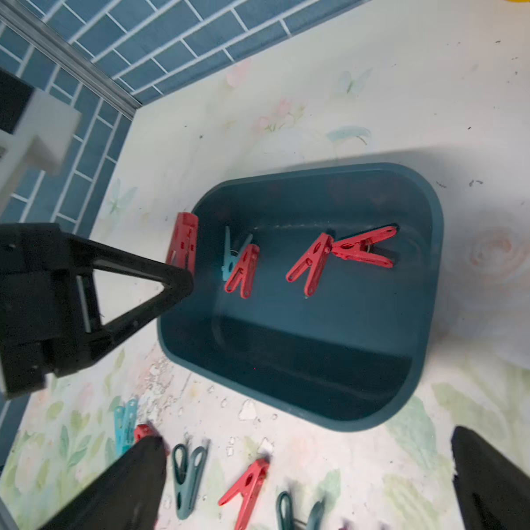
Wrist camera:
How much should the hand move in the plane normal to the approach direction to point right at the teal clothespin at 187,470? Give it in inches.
4 in left, then 8 in down

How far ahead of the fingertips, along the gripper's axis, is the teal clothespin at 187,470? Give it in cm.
Roughly 11 cm

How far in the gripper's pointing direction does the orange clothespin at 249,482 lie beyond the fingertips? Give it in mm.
Roughly 90 mm

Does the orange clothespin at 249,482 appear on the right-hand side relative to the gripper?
No

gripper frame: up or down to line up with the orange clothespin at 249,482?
Down

